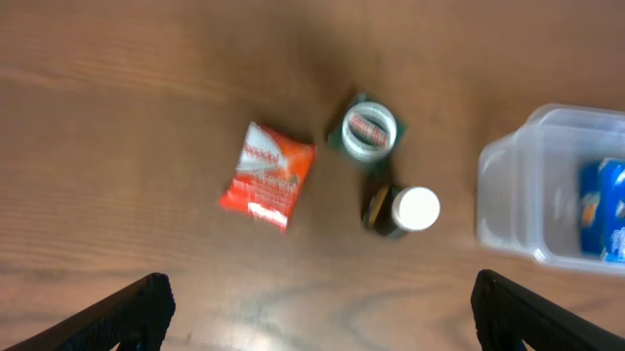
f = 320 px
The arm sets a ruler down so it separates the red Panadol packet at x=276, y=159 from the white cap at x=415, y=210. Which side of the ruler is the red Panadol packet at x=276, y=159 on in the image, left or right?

left

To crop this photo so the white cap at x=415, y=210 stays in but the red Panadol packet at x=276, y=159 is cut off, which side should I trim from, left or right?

left

